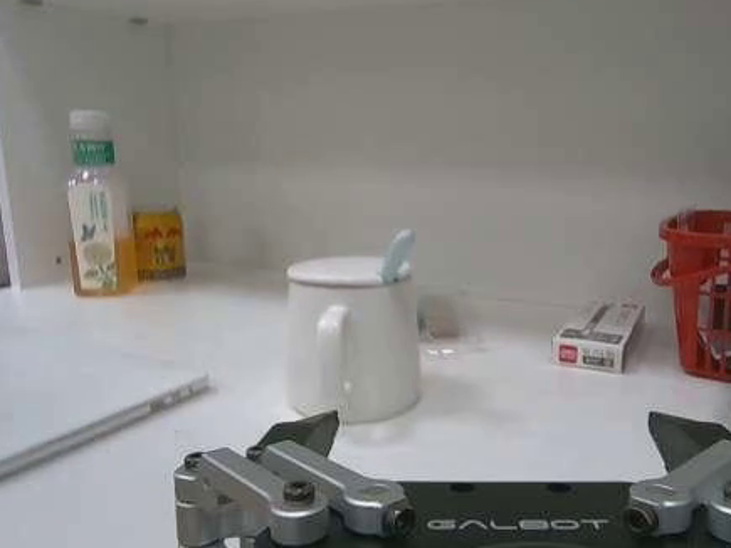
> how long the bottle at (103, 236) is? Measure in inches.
7.9
